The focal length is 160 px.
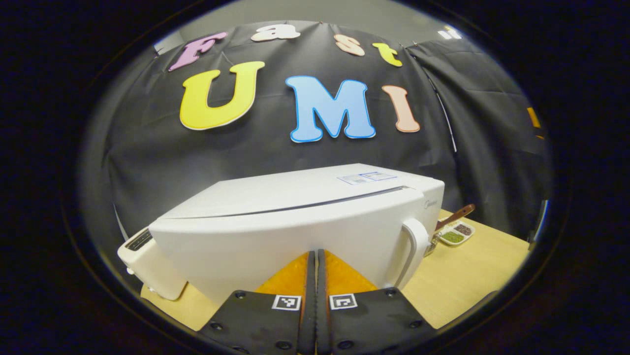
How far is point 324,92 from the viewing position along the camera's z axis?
0.52m

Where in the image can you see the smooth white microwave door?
(276, 237)

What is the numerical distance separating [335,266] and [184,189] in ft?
1.80

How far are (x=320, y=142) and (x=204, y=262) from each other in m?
0.51

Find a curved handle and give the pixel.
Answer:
(412, 249)

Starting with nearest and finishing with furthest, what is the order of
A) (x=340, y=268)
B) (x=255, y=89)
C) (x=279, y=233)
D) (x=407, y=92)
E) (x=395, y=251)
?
1. (x=340, y=268)
2. (x=279, y=233)
3. (x=395, y=251)
4. (x=255, y=89)
5. (x=407, y=92)

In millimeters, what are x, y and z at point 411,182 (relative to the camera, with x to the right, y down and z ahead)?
(143, 4, 201)

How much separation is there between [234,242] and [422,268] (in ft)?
1.42

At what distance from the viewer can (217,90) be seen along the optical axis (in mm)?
400

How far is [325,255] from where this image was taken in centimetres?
12.6

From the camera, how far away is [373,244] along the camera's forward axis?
0.15 m

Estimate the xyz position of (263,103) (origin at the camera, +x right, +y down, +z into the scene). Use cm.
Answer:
(-17.6, -29.8, 46.1)

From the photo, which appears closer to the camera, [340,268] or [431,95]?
[340,268]

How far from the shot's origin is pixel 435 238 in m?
0.30

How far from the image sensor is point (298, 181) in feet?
0.89

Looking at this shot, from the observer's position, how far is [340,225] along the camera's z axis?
0.450 ft

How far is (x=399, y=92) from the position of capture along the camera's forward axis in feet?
2.07

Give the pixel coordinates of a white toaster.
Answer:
(148, 263)

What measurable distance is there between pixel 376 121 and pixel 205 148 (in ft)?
2.19

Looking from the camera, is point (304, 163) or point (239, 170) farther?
point (304, 163)
